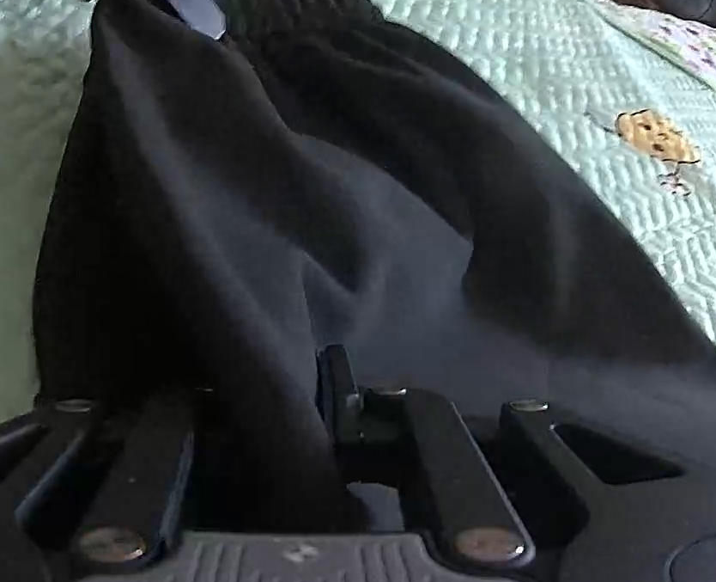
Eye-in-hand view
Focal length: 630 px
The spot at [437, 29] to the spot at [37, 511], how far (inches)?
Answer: Approx. 20.9 inches
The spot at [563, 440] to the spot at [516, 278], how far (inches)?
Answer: Approx. 6.9 inches
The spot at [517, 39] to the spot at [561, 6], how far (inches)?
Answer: Approx. 8.3 inches
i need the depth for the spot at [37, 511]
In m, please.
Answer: Approx. 0.065 metres
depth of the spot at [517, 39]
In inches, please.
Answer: Approx. 22.6 inches
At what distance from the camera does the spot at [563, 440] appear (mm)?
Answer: Approx. 89 millimetres
